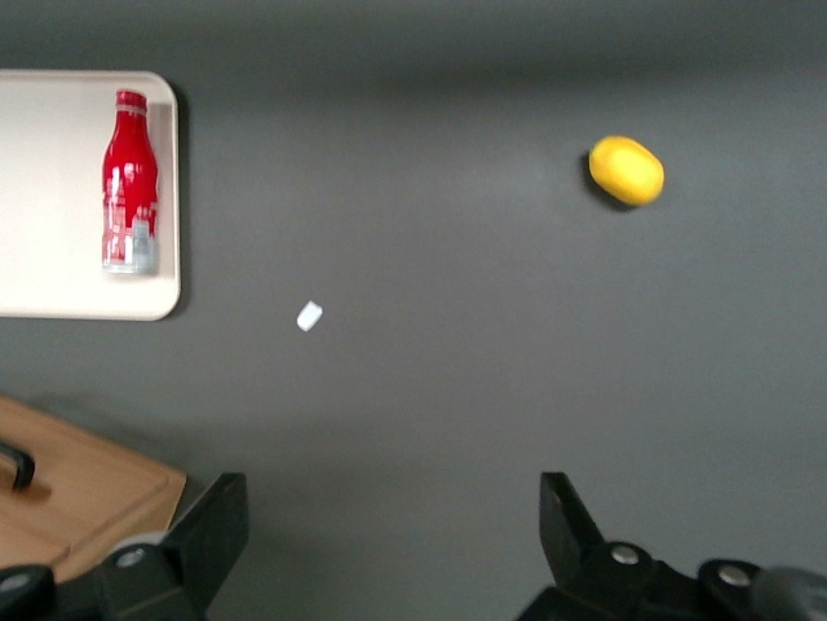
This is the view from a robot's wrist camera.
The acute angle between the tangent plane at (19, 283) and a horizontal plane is 1°.
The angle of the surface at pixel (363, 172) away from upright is 90°.
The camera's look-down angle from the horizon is 86°.
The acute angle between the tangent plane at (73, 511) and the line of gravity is 4°.
